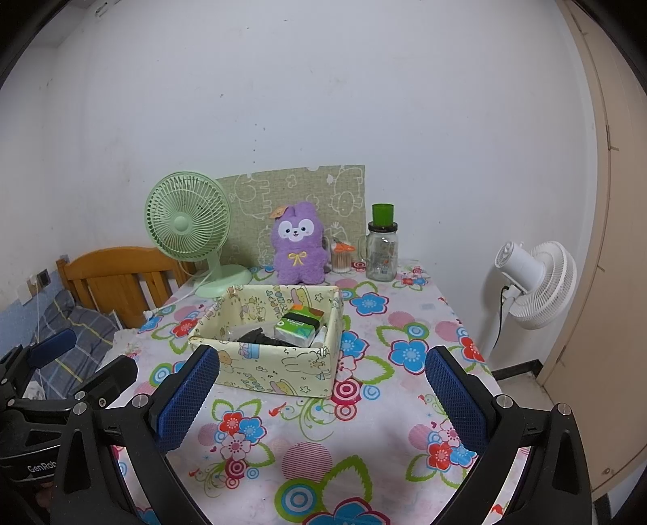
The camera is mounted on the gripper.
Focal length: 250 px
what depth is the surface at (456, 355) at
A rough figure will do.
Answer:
14 in.
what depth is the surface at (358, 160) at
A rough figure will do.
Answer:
24 in.
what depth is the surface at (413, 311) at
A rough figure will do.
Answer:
19 in.
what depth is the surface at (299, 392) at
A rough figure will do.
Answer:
12 in.
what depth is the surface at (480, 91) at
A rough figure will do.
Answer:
19 in.
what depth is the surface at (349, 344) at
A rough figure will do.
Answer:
16 in.
